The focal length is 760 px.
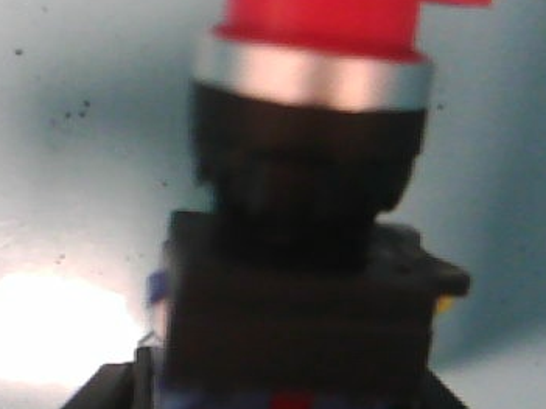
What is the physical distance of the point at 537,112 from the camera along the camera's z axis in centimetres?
14.4

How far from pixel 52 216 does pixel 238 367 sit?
7.2 centimetres

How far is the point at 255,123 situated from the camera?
9.0cm

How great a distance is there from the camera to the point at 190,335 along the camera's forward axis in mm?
90

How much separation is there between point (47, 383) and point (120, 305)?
2.3 centimetres

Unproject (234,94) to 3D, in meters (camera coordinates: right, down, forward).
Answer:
(-0.005, -0.013, 0.091)

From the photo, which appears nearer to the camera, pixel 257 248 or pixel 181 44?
pixel 257 248

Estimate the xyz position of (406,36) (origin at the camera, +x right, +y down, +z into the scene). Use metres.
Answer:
(0.016, -0.020, 0.093)

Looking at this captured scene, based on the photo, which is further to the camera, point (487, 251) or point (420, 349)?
point (487, 251)

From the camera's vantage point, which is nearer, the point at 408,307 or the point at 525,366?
the point at 408,307

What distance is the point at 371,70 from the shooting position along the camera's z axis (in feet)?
0.288

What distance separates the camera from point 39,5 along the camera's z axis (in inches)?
5.46

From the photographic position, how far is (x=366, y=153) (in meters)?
0.091

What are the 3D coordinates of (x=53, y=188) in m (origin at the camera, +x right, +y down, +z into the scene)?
(-0.043, -0.003, 0.148)

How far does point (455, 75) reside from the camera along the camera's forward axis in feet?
0.470

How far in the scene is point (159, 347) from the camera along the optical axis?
9.8 centimetres

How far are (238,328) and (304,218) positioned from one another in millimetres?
15

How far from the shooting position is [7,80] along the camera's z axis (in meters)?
0.142

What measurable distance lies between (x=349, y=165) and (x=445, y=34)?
61 mm
